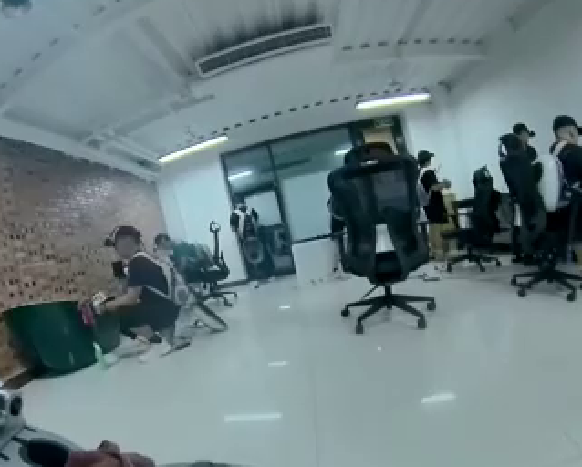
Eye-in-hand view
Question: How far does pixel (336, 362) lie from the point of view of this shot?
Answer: Roughly 136.0 cm from the viewpoint.

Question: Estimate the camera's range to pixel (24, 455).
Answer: I'd say 9.3 cm.

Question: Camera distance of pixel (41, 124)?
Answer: That's 251.8 cm.

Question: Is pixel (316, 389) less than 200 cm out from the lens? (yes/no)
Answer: Yes

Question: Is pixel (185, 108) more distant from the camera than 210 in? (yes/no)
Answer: No

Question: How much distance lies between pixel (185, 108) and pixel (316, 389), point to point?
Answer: Around 376.3 cm, point to point.

